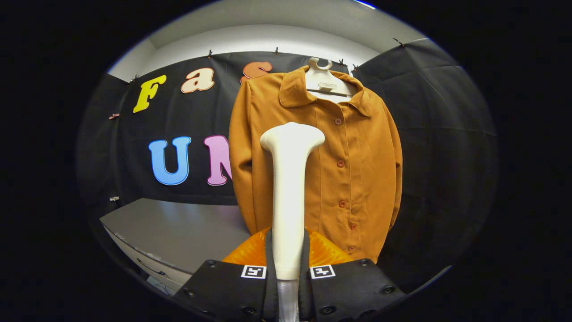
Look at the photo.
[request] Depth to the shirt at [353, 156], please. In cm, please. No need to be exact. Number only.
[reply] 31
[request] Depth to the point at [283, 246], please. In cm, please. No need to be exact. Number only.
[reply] 10
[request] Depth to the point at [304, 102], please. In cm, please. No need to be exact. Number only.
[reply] 28
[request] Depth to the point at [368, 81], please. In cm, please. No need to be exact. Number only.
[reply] 86
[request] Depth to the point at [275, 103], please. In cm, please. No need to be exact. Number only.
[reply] 28
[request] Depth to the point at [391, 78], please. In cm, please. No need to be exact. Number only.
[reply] 63
